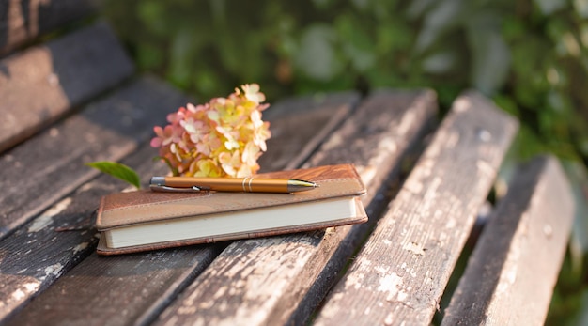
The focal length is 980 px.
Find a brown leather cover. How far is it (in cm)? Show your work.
Position in the image: (225, 202)
Edges: (96, 223), (364, 189)
Size in the image = sqrt((364 - 96)^2 + (223 - 189)^2) = 270 px
Actual size ≈ 21.9 cm
Distance from the camera = focal length * actual size / size in the image = 980 * 21.9 / 270 = 79.5 cm
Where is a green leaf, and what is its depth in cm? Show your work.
Position in the image: (117, 171)
Edges: (85, 163), (140, 180)
Size in the image = sqrt((140 - 85)^2 + (180 - 163)^2) = 58 px
Actual size ≈ 5.1 cm
Distance from the camera = focal length * actual size / size in the image = 980 * 5.1 / 58 = 86.2 cm
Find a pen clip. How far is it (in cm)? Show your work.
Position in the image: (175, 189)
Edges: (149, 187), (205, 189)
Size in the image = sqrt((205 - 149)^2 + (189 - 187)^2) = 56 px
Actual size ≈ 4.6 cm
Distance from the camera = focal length * actual size / size in the image = 980 * 4.6 / 56 = 80.5 cm
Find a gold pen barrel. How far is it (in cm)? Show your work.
Position in the image: (230, 184)
Edges: (164, 181), (287, 186)
Size in the image = sqrt((287 - 164)^2 + (186 - 181)^2) = 123 px
Actual size ≈ 10.0 cm
Distance from the camera = focal length * actual size / size in the image = 980 * 10.0 / 123 = 79.7 cm
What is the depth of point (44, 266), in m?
0.808
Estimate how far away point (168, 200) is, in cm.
80.0
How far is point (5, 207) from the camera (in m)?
0.919
